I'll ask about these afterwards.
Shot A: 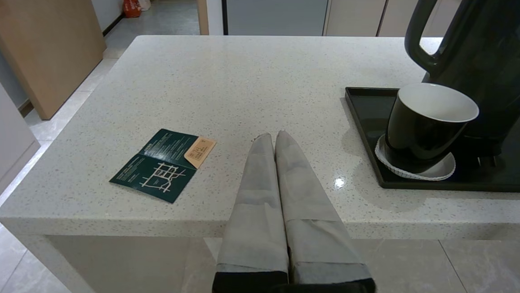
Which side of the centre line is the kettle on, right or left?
right

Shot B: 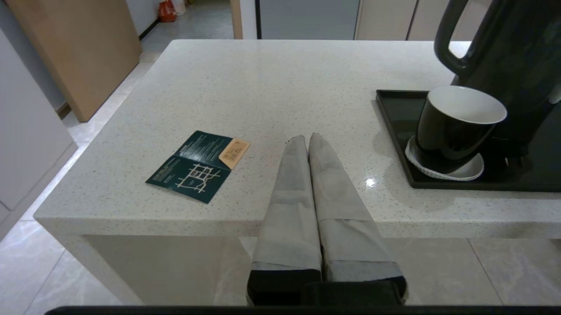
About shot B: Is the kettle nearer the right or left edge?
right

